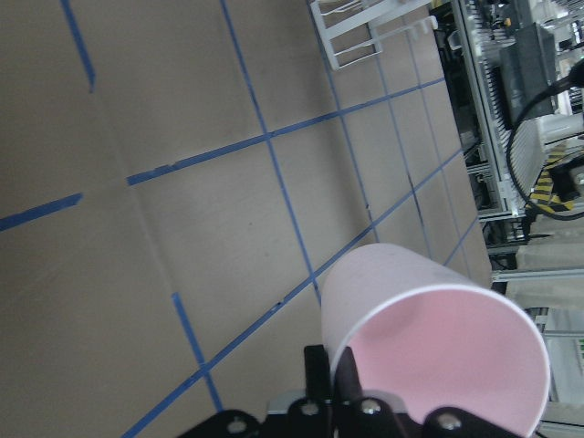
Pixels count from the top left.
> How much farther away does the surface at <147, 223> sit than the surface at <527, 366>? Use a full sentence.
Along the viewing axis, the surface at <147, 223> lies beyond the surface at <527, 366> by 33.7 cm.
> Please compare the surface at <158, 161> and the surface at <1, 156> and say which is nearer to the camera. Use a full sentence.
Of the surface at <158, 161> and the surface at <1, 156>, the one in front from the camera's view is the surface at <1, 156>.
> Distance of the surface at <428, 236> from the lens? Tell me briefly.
The depth of the surface at <428, 236> is 117.3 cm.
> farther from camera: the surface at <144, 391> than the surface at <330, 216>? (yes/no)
no
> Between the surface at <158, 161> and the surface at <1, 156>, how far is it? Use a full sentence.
Measured in 3D, the distance from the surface at <1, 156> to the surface at <158, 161> is 16.6 cm.
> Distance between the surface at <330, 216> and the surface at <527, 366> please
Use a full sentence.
In the real scene, the surface at <330, 216> and the surface at <527, 366> are separated by 65.0 cm, point to point.
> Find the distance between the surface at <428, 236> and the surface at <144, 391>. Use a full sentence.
The segment joining the surface at <428, 236> and the surface at <144, 391> has a length of 90.3 cm.
